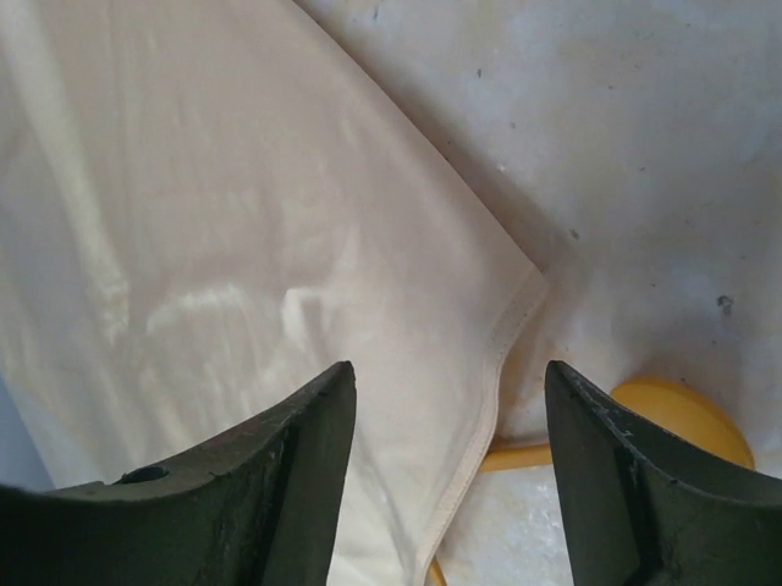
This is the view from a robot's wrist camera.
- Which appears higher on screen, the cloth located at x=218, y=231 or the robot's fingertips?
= the cloth located at x=218, y=231
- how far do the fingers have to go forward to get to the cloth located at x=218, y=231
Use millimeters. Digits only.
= 110
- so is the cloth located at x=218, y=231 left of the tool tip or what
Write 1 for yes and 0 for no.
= 1
